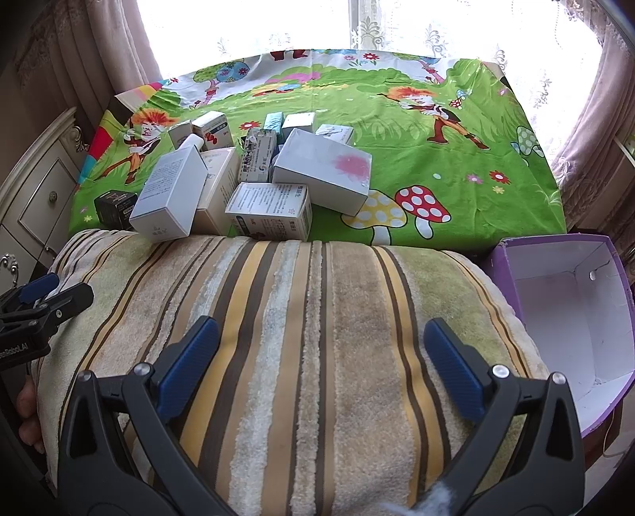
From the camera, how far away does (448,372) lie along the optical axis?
3.02 inches

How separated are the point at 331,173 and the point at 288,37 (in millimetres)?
629

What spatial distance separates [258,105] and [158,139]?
0.771 feet

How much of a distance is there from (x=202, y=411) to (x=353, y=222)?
19.9 cm

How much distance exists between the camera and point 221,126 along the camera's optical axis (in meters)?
0.27

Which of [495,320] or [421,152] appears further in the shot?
[421,152]

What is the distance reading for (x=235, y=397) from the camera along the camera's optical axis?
0.260ft

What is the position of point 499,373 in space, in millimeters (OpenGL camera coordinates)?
(61, -44, -59)

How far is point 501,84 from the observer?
11.25 inches

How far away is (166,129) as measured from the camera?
0.43 meters

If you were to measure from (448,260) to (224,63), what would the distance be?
771 mm

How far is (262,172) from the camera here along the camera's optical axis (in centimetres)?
24.9

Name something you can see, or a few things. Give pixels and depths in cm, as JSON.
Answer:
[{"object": "striped towel roll", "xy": [310, 317], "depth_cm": 11.0}, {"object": "green cartoon cloth", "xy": [437, 167], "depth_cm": 27.6}, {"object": "pink blot", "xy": [354, 166], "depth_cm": 22.6}, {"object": "black box", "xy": [114, 208], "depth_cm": 22.2}]

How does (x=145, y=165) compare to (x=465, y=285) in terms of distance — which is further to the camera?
(x=145, y=165)

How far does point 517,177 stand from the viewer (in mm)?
259

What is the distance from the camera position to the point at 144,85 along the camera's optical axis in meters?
0.41

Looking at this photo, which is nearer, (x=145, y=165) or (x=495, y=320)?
(x=495, y=320)

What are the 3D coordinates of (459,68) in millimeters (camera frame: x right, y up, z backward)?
(333, 431, -399)
